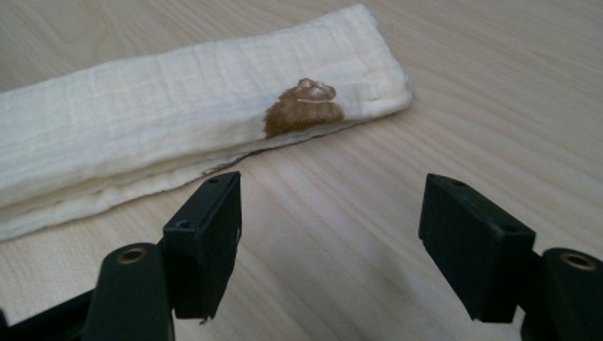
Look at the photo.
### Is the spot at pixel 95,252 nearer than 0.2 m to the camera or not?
Yep.

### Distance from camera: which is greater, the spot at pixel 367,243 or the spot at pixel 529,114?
The spot at pixel 529,114.

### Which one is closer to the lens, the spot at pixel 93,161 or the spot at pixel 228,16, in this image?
The spot at pixel 93,161.

